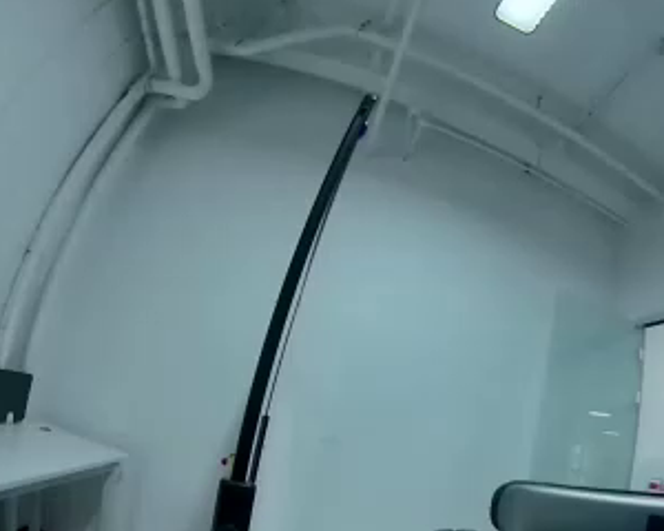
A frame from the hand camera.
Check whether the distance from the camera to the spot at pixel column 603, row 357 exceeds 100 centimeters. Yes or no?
yes
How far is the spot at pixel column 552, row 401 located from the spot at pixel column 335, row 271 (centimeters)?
163.5 centimeters
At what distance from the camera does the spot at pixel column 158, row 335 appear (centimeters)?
191.2 centimeters
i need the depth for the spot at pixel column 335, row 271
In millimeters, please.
2121 millimeters
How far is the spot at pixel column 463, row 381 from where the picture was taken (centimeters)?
183.9 centimeters
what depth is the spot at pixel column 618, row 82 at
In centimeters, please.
177.7 centimeters
